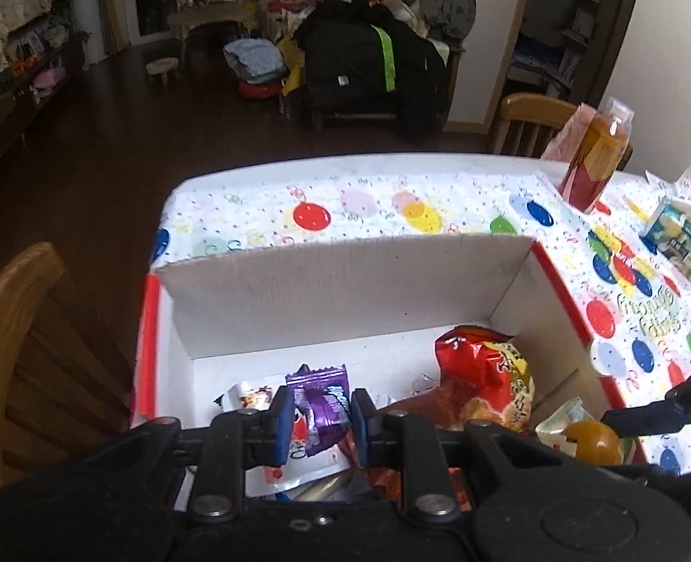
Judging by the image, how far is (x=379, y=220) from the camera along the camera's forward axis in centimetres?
42.2

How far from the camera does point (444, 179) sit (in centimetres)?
49.0

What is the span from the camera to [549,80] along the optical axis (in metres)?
2.667

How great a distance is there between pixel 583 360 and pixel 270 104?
2.353 meters

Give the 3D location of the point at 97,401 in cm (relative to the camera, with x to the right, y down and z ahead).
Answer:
(-38.3, 18.2, 47.5)

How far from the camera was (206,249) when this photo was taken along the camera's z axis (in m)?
0.368

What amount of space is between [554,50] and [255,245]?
3.878m

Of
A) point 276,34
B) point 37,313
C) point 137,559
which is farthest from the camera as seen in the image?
point 276,34

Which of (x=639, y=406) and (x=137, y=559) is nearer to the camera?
(x=137, y=559)

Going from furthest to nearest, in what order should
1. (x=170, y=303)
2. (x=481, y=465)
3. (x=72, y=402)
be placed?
(x=72, y=402) > (x=170, y=303) > (x=481, y=465)

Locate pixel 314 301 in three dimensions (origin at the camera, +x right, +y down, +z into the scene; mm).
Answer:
(-22, 15, 269)

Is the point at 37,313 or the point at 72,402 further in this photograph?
the point at 72,402

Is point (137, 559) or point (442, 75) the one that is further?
point (442, 75)

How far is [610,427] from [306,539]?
20.3 centimetres

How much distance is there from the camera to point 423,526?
0.053m

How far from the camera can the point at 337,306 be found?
280mm

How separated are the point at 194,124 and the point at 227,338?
2.111 metres

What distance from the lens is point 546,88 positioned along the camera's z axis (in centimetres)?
279.0

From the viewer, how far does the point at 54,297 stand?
373 mm

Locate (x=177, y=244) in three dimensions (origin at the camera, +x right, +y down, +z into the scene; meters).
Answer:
(-0.174, -0.040, 0.366)

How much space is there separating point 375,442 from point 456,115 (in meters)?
2.362

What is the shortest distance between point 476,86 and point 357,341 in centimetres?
221.6

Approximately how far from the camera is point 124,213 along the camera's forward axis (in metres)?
1.452
